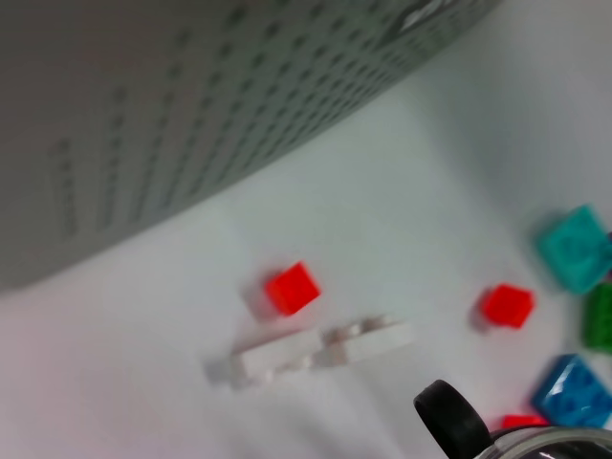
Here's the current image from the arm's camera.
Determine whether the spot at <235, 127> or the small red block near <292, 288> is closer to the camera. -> spot at <235, 127>
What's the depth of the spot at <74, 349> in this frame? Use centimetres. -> 21.2
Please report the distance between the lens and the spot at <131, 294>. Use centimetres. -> 22.2
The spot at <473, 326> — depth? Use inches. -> 10.6
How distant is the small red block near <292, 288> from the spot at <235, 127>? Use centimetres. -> 9.2
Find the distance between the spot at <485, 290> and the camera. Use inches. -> 10.8
